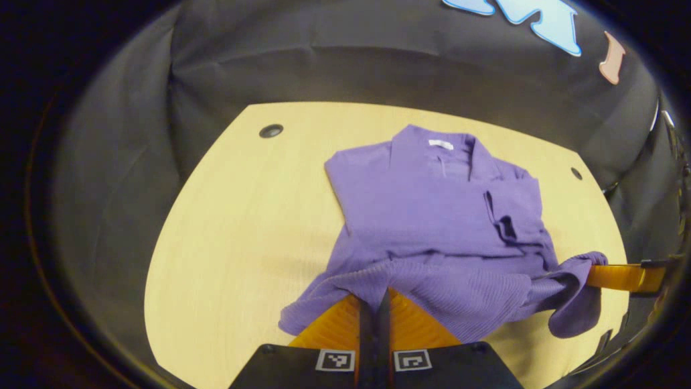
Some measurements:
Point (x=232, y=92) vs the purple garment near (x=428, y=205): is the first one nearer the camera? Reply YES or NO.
NO
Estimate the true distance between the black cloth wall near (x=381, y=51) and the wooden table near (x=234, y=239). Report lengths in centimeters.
58.0 centimeters
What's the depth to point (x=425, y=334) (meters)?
The depth is 0.077 meters.
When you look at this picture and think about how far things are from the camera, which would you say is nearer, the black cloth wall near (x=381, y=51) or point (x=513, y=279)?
It's point (x=513, y=279).
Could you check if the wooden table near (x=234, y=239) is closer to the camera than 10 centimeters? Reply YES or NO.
NO
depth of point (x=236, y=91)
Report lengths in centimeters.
Looks like 60.1 centimeters.
